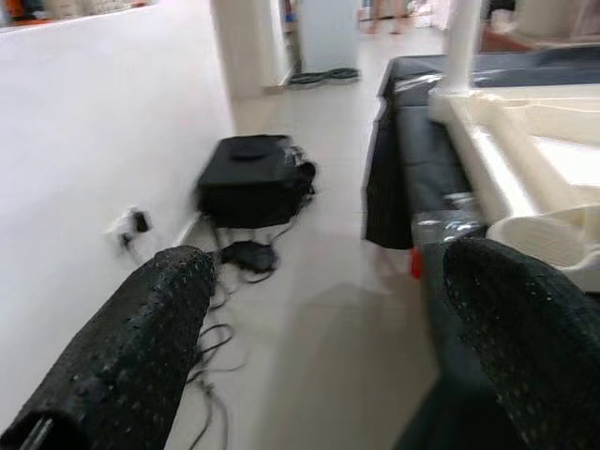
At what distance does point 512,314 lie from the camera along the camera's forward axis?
74mm

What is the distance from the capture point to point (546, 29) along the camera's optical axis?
88.7 cm

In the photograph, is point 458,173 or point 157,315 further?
point 458,173

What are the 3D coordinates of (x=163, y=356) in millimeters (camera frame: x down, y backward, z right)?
(24, -70, -26)

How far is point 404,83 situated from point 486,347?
66.1 cm

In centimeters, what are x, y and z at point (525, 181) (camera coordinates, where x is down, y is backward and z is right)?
(-4.1, -35.1, 20.7)

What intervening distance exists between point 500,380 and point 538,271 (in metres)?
0.023

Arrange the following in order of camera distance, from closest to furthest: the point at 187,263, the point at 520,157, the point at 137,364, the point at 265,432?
the point at 137,364 < the point at 187,263 < the point at 520,157 < the point at 265,432

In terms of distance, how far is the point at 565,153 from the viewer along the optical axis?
406mm

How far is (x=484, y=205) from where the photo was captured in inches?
13.12

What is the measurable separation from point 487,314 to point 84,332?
0.080 metres

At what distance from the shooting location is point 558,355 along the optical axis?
6.3 cm

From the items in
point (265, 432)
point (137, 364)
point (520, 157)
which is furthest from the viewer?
point (265, 432)

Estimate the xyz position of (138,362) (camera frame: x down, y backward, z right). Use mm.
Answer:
(23, -63, -27)

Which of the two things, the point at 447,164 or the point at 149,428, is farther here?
the point at 447,164

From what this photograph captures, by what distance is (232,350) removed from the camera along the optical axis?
1016 mm

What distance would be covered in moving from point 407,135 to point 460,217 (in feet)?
0.632

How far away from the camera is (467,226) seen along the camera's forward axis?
1.030 feet

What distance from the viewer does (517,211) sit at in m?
0.287

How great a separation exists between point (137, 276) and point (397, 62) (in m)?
0.815

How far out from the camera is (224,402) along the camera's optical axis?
0.898m

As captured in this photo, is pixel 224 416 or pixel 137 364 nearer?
pixel 137 364

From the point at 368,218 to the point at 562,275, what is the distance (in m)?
1.038
